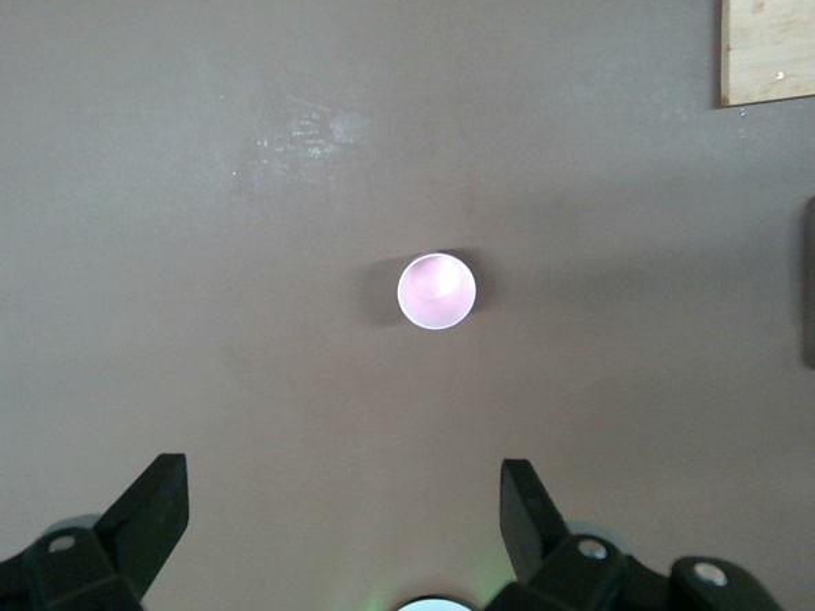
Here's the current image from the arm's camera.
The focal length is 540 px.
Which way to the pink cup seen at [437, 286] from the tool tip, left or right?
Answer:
Right, that's it.
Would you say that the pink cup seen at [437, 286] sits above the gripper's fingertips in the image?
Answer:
Yes.
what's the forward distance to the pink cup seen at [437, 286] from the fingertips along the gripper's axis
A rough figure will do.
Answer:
Around 0.44 m to go.
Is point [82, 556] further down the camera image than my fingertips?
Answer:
Yes.
